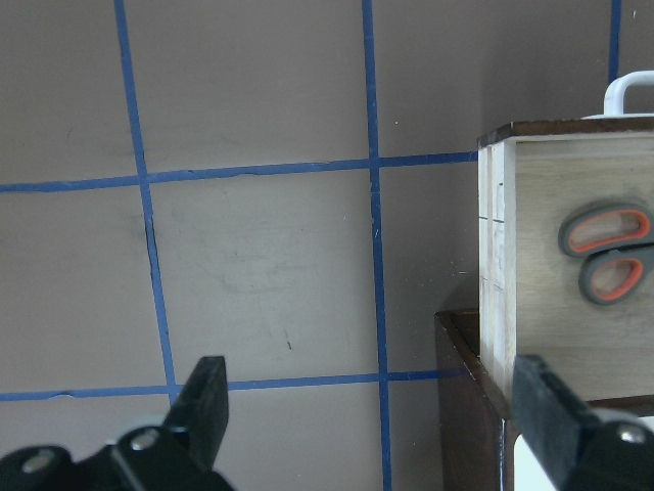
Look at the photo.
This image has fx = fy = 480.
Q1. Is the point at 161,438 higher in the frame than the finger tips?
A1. no

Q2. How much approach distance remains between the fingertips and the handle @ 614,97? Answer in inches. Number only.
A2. 8.0

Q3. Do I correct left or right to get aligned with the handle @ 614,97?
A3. right

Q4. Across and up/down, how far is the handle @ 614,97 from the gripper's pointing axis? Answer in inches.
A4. right 7.1 / up 4.0

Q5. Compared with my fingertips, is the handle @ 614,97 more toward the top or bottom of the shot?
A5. top

